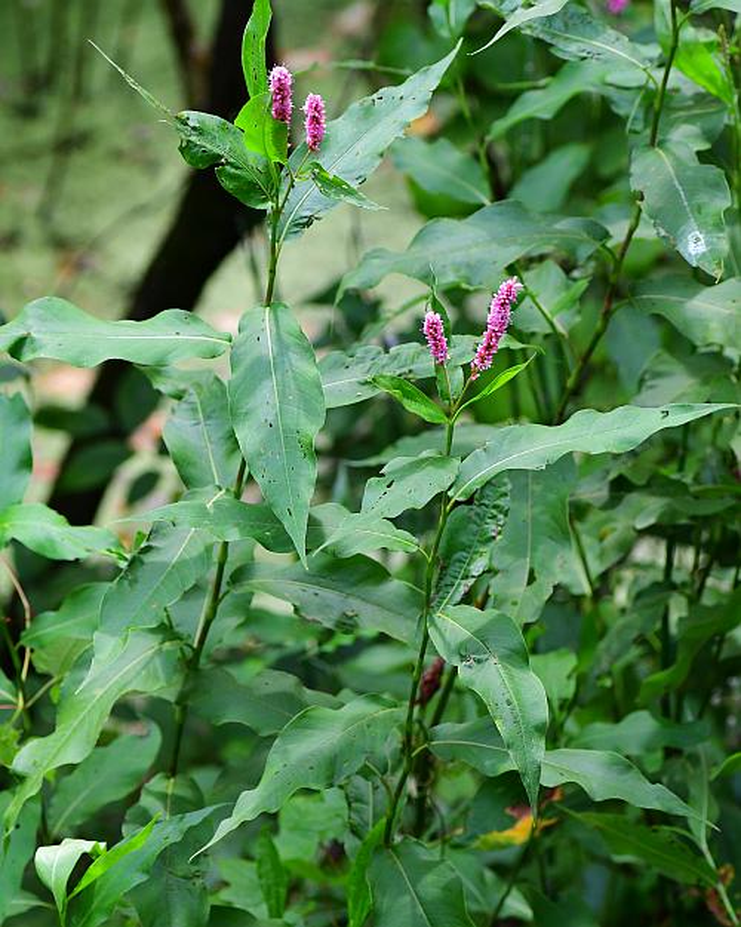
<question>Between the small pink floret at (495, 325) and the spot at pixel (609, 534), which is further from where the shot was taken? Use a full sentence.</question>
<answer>Of the spot at pixel (609, 534) and the small pink floret at (495, 325), the one farther from the camera is the spot at pixel (609, 534).</answer>
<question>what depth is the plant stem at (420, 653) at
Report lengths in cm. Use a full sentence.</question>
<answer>The camera sees the plant stem at (420, 653) at a depth of 106.9cm.</answer>
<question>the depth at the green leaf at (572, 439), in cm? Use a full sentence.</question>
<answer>The camera sees the green leaf at (572, 439) at a depth of 101.2cm.</answer>
